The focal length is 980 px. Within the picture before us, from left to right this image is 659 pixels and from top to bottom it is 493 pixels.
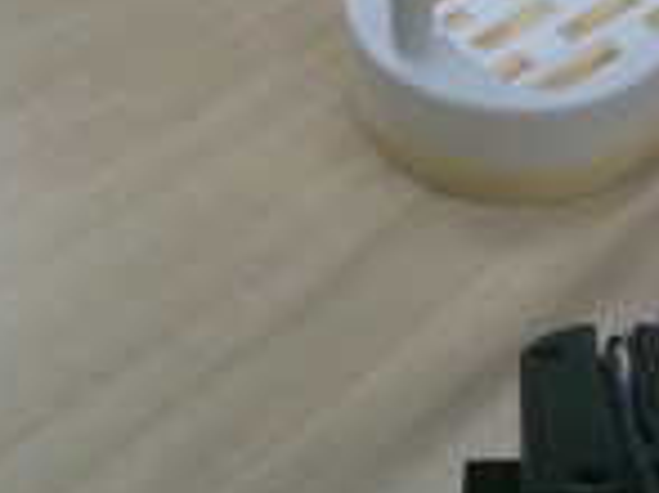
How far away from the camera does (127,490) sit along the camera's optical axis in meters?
0.159

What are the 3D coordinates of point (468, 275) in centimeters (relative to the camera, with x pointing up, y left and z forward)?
(-0.5, -2.5, 17.7)

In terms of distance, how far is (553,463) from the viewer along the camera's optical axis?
0.253ft

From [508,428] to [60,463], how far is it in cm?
7.1

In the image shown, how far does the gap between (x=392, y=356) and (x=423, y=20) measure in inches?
2.27

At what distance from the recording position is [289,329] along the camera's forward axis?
175 millimetres

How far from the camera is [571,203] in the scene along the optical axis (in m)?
0.185

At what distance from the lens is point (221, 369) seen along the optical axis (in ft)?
0.561

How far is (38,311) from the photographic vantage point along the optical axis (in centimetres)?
18.3

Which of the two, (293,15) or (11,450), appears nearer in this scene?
(11,450)

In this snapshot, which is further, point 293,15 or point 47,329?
point 293,15

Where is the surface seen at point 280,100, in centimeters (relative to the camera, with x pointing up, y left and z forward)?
(3.0, 0.9, 21.1)

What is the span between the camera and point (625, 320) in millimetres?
167

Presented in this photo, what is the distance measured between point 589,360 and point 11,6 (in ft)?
0.595

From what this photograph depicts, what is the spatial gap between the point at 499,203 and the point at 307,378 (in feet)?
0.167

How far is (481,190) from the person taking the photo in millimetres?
185

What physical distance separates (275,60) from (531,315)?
0.278 ft

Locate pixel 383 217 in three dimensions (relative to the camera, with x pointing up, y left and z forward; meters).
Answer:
(0.005, -0.011, 0.188)

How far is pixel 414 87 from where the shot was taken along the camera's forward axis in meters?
0.174

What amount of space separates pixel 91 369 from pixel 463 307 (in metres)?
0.064
